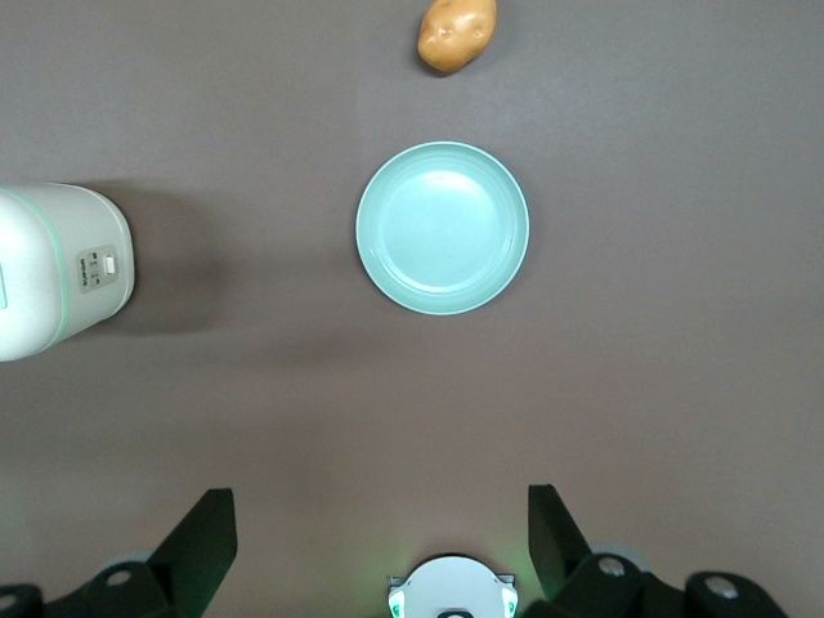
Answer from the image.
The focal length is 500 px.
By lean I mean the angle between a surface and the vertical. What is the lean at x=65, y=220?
Approx. 5°.
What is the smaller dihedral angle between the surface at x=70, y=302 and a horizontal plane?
Approx. 87°.
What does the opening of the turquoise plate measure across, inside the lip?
Approx. 19 centimetres.
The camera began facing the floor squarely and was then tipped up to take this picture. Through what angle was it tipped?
Approx. 15°.
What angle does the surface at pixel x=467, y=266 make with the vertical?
Approx. 89°.
